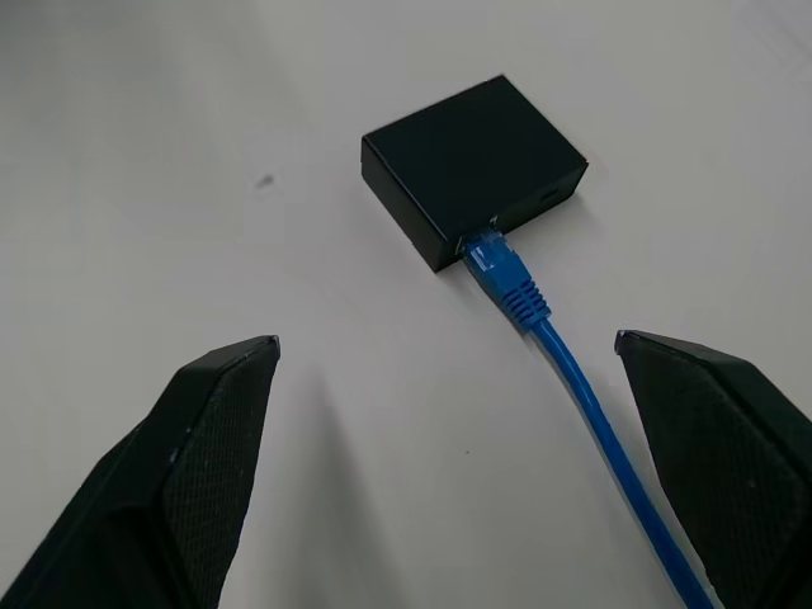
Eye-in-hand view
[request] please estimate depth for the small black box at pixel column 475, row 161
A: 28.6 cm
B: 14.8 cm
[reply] B
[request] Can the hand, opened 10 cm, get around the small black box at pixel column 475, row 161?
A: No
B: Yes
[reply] B
